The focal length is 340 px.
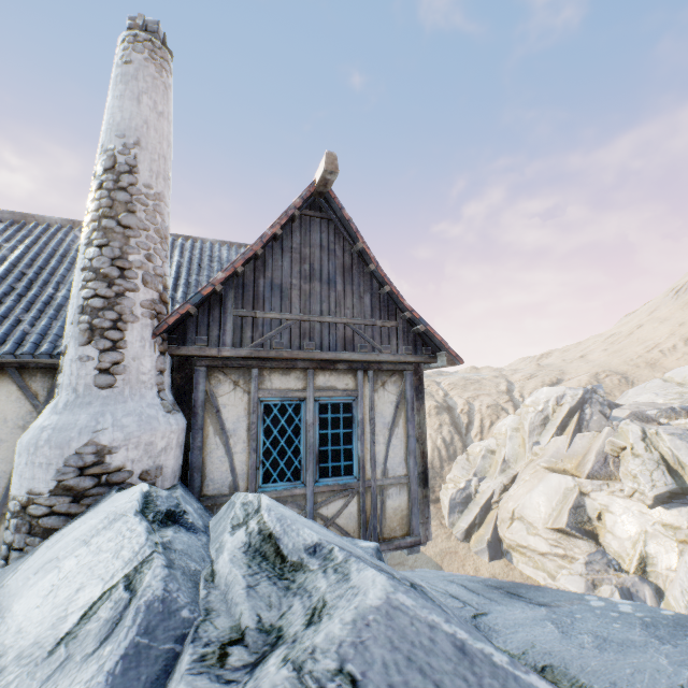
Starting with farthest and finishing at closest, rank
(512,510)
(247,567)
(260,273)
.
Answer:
1. (512,510)
2. (260,273)
3. (247,567)

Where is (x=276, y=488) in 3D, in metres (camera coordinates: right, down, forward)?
(-0.99, 2.13, 5.07)

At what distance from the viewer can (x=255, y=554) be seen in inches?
91.2

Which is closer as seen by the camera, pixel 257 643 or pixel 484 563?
pixel 257 643

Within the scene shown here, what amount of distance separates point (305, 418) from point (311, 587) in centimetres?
353

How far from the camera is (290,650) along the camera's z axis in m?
1.43

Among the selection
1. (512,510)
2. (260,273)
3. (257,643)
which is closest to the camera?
(257,643)

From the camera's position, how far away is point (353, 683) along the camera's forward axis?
1.28 metres

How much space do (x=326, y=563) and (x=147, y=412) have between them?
3.05 meters

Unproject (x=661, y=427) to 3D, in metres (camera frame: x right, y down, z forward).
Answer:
(20.78, 5.45, 22.50)

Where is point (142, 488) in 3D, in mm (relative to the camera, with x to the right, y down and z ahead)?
(-1839, 1319, 3139)

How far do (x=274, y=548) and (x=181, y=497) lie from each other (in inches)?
75.4

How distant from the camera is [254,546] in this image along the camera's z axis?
2369 millimetres

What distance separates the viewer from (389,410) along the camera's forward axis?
5.91 m

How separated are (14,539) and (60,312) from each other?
3.16 m

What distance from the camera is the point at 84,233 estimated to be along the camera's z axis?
4391mm

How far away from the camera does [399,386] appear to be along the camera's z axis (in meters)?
6.05

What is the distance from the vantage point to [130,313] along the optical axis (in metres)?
4.21

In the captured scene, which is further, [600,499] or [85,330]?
[600,499]

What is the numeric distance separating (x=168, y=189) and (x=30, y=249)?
10.8 feet

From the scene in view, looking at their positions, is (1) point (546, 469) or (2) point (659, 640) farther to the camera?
(1) point (546, 469)

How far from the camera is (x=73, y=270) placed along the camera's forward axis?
19.7 ft

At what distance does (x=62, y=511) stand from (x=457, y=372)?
7514 cm
